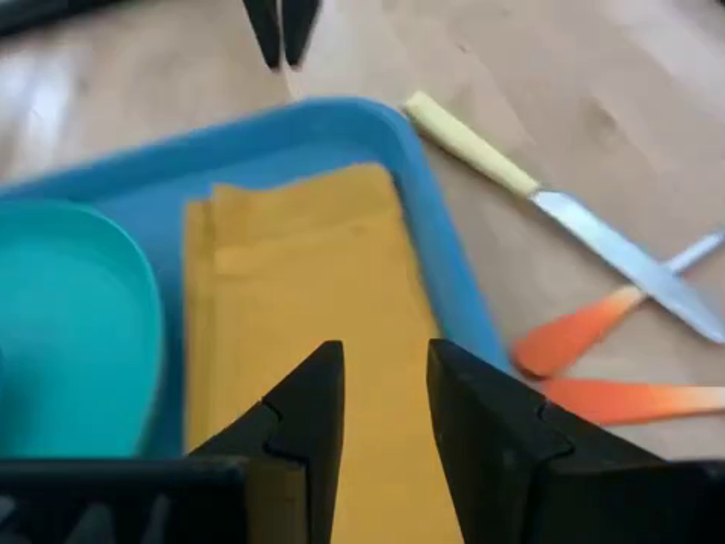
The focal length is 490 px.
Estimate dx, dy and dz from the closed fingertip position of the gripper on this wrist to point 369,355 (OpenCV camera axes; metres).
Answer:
(-0.001, 0.019, 0.114)

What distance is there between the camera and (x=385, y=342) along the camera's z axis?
0.23 meters

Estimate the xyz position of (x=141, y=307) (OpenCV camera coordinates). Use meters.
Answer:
(-0.118, 0.019, 0.255)

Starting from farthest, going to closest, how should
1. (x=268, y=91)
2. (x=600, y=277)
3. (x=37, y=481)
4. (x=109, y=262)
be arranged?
(x=268, y=91) > (x=109, y=262) > (x=600, y=277) > (x=37, y=481)

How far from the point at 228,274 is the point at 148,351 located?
56 millimetres

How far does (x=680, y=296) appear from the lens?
220 mm

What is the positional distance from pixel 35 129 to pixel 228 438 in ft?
1.50

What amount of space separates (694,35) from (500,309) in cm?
24.5

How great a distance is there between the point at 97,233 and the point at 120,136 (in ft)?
0.45

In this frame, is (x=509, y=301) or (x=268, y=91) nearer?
(x=509, y=301)

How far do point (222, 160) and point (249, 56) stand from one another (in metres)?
0.14

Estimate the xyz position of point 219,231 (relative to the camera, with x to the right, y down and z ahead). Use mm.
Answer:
(-80, -22, 269)

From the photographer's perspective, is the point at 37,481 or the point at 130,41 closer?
the point at 37,481

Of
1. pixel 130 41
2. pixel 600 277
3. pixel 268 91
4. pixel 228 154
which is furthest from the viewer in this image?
pixel 130 41

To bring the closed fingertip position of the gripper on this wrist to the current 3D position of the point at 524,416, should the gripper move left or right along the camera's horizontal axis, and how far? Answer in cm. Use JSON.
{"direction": "right", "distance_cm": 1.9}

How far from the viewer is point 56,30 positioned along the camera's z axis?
1.689 ft

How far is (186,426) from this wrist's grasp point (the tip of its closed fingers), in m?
0.14

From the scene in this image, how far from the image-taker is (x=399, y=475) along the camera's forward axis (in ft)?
0.62

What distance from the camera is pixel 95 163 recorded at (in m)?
0.32

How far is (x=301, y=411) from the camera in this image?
0.231ft

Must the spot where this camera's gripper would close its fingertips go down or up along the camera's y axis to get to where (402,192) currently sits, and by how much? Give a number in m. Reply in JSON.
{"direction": "up", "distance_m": 0.064}

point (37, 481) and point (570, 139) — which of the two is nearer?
point (37, 481)

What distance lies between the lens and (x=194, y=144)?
0.32 metres

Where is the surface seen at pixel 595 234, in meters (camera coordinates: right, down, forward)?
(0.113, -0.018, 0.243)

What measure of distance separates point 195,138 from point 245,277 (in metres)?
0.12

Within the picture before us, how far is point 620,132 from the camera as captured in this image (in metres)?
0.29

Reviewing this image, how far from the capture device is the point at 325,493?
0.238ft
